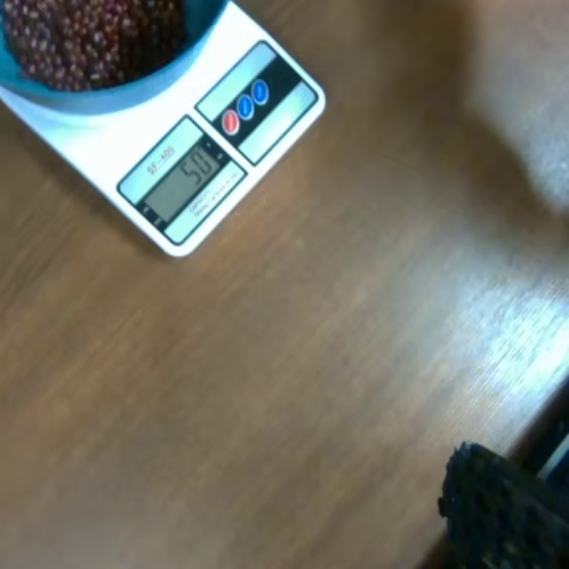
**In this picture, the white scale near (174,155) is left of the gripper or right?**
Looks like left.

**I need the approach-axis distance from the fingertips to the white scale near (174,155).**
About 26.1 centimetres along the axis.

